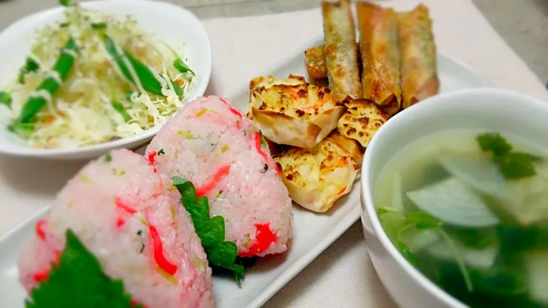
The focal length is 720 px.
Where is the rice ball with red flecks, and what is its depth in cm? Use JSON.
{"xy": [228, 172], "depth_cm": 35.9}
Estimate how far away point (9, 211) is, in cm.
40.0
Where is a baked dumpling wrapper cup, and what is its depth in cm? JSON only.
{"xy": [293, 110], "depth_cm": 40.2}
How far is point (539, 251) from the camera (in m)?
0.30
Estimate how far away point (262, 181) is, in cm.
35.5
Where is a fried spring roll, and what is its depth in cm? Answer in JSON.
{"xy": [416, 56], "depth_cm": 43.7}
